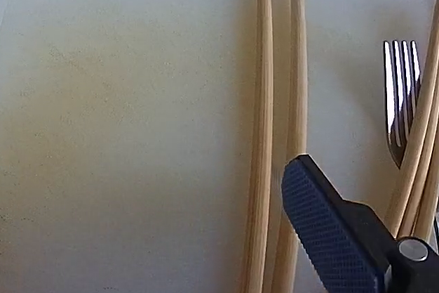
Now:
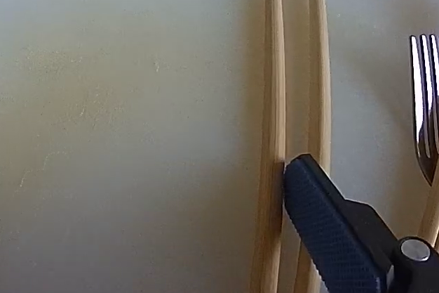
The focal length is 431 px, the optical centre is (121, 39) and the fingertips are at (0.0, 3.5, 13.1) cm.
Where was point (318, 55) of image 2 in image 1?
[302, 59]
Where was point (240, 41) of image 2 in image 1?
[237, 47]
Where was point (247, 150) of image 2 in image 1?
[239, 144]
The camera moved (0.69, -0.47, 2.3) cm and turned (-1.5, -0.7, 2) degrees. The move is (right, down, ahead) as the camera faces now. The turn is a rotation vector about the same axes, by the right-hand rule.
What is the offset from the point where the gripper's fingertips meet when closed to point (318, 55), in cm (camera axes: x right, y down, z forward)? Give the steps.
Match in image 1: (302, 59)
Lens distortion: large, but it has little effect on this depth
Corrected for the turn = (302, 59) rotated by (1.5, 0.7, -2) degrees = (308, 41)
Disparity in y = 41 - 55 = -14 px
Pixels from centre = 41 - 39 = 2 px
Depth = (focal length * move down - pixels from centre * move ahead) / disparity = (431 * (-0.47) - 2 * 2.3) / (-14) = (-202.57 - 4.6) / (-14) = -207.17 / (-14) = 14.8 cm
Right of the camera ~ 7.3 cm
Down from the camera ~ 0.6 cm
From the fingertips = (right, down, depth) - fingertips = (7.3, 0.6, 14.8) - (0.0, 3.5, 13.1) = (7.3, -2.9, 1.7) cm
Between the fingers? no
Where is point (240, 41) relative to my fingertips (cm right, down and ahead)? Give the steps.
Match in image 1: (237, 47)
Lens distortion: too large to triangulate
Depth by eye ~ 14.8 cm
Right of the camera = (x - centre x) * depth / focal length = (240 - 121) * 14.8 / 431 = 4.1 cm
Down from the camera = (y - centre y) * depth / focal length = (41 - 39) * 14.8 / 431 = 0.1 cm
From the fingertips = (right, down, depth) - fingertips = (4.1, 0.1, 14.8) - (0.0, 3.5, 13.1) = (4.1, -3.4, 1.7) cm
Between the fingers? no
